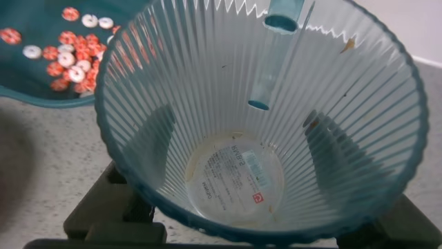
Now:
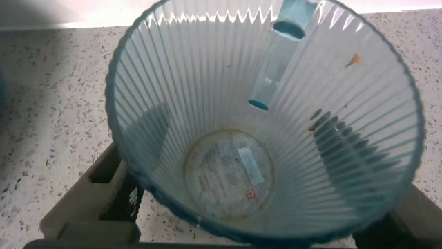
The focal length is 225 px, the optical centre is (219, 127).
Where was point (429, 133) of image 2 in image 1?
[373, 136]
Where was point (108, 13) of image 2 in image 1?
out of view
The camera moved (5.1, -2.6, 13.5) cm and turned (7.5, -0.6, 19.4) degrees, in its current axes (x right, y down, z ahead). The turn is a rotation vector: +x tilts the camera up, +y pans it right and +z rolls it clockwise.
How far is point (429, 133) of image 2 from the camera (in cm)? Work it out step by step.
Match in image 1: (373, 136)
Lens distortion: small
Without the rotation = (373, 136) rotated by (-7.5, 0.6, -19.4) degrees = (375, 113)
Disparity in x = 375 − 429 = -54 px
Pixels from centre = 375 − 219 = 156 px
Depth = (focal length × move right − pixels from centre × move ahead) / disparity = (225 × 5.1 − 156 × 13.5) / (-54) = (1147.5 − 2106) / (-54) = -958.5 / (-54) = 17.8 cm
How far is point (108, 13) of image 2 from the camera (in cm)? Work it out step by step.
Match in image 1: out of view, so can't triangulate
Estimated depth ≈ 20.3 cm
